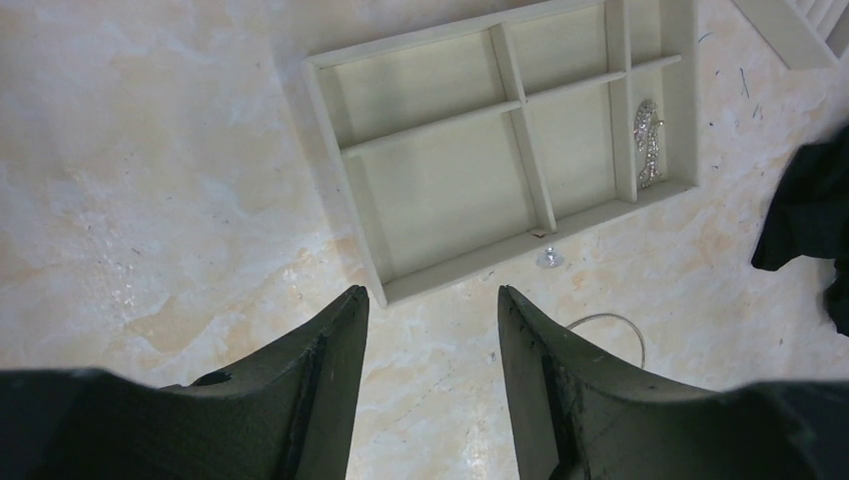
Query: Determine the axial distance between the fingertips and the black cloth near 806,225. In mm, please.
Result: Approx. 147 millimeters
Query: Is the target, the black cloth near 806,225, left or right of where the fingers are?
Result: Right
